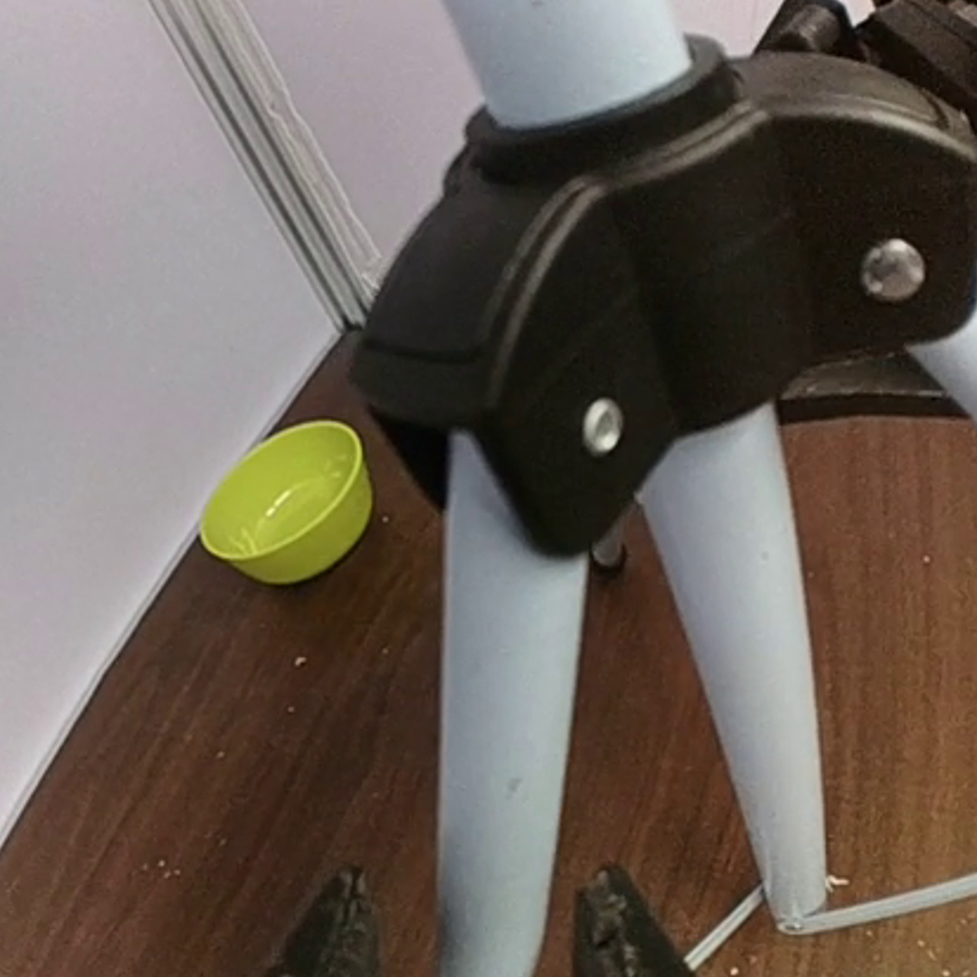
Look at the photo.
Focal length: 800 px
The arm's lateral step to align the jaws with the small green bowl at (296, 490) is 11.8 centimeters to the left.
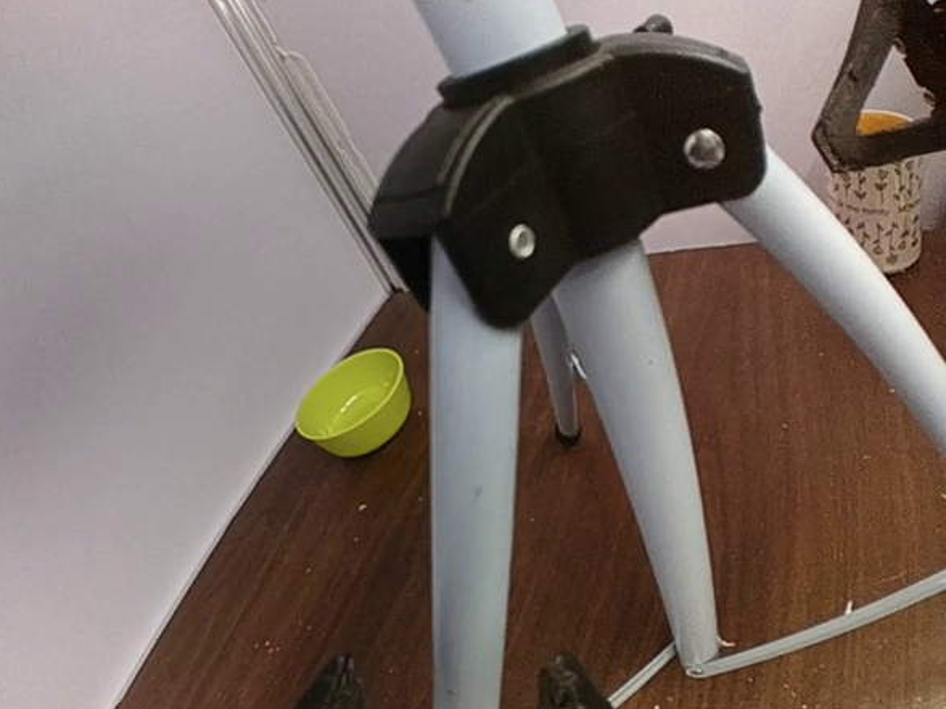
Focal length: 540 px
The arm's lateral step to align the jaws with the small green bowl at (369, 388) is 8.0 centimeters to the left.
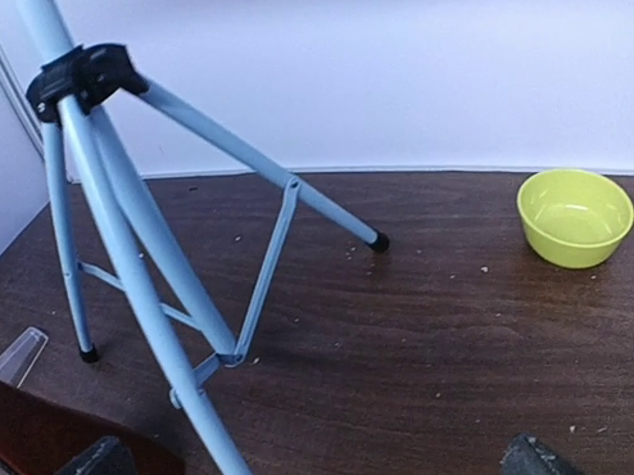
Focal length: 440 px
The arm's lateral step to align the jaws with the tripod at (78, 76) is 10.9 centimeters to the left.
